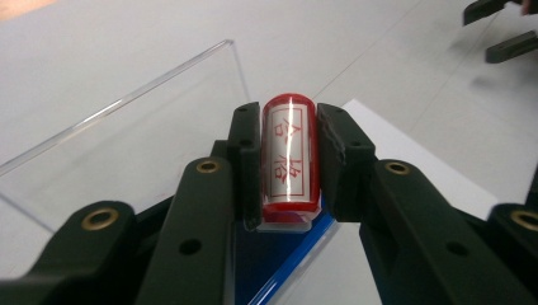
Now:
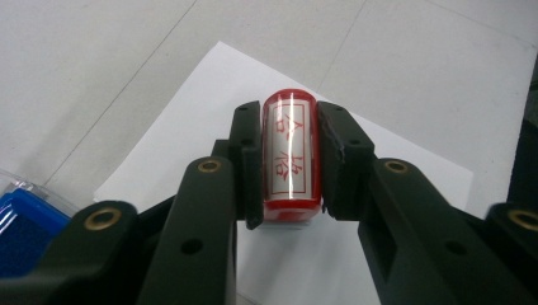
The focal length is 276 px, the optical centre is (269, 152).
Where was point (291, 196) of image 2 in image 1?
moved
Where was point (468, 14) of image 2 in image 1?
[500, 115]
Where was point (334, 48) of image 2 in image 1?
[417, 116]
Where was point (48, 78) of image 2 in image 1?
[261, 96]
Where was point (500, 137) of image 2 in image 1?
[516, 186]
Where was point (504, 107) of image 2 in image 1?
[520, 171]
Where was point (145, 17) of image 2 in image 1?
[312, 77]
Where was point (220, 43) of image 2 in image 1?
[353, 99]
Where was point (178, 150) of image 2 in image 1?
hidden
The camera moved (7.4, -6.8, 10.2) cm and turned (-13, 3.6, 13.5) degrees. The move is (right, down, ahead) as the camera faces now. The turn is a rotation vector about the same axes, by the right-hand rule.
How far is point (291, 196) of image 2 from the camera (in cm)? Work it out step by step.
Same point in image 1: it moved, so can't triangulate
Estimated depth ≈ 9.8 cm
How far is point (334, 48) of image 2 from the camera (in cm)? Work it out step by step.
Same point in image 1: (417, 116)
Lens distortion: small
Without the rotation = (417, 116) rotated by (13, -3.6, -13.5) degrees = (385, 18)
Parallax in x = 385 - 334 = 51 px
Pixels from centre = 385 - 269 = 116 px
Depth = (focal length × move right - pixels from centre × move ahead) / parallax = (276 × 7.4 - 116 × 10.2) / 51 = (2042.4 - 1183.2) / 51 = 859.2 / 51 = 16.8 cm
